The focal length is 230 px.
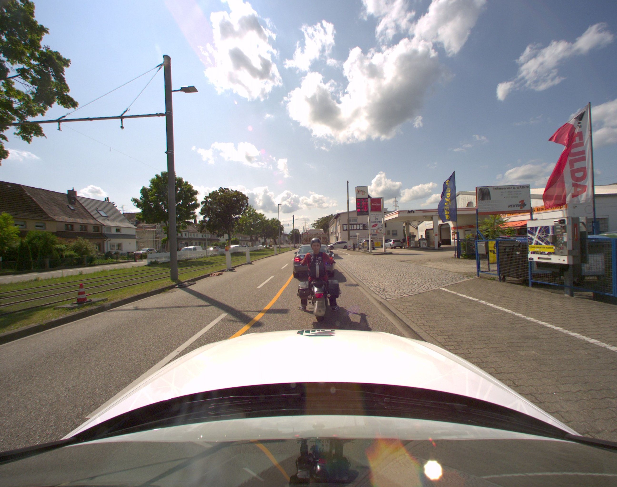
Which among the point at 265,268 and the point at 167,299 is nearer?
the point at 167,299

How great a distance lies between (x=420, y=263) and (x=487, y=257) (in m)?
5.47

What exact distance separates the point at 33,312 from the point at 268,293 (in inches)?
235

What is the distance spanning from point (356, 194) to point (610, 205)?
2208 cm

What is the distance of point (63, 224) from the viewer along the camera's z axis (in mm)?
30865

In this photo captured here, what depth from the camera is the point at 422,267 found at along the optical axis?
1164cm

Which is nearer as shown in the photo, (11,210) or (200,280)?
(200,280)

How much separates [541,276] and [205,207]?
41.8m

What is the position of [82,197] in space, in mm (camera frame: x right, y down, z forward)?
(-37901, -7216, 38000)

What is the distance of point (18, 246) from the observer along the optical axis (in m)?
21.8

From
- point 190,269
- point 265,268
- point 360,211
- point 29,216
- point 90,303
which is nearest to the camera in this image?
point 90,303

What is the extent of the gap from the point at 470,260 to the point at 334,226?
52.6m

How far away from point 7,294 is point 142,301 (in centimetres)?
713

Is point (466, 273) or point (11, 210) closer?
point (466, 273)

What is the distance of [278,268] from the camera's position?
13.9m

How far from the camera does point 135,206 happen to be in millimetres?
23091

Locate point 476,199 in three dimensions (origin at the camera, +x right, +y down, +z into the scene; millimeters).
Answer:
(5829, -1513, 8211)

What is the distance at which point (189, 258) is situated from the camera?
1080 inches

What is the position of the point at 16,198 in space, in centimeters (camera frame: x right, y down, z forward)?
(-3615, -524, 2815)

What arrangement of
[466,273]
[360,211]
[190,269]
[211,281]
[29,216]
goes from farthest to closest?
[29,216], [360,211], [190,269], [211,281], [466,273]

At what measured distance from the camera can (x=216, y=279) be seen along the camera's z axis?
11.0 m

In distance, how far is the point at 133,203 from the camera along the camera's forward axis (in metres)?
23.0

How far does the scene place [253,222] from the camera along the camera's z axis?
58.9 metres
